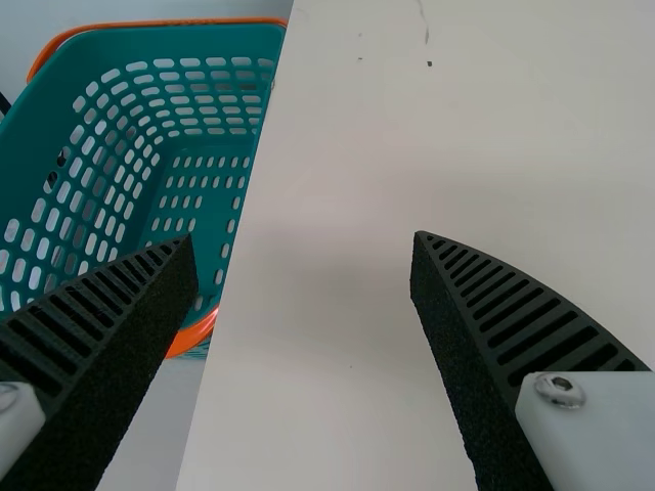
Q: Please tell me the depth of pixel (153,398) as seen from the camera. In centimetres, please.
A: 41.1 cm.
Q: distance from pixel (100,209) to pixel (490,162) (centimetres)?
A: 43.5 cm.
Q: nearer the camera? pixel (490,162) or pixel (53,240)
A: Pixel (490,162).
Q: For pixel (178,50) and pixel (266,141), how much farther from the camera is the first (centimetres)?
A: 18.0 cm.
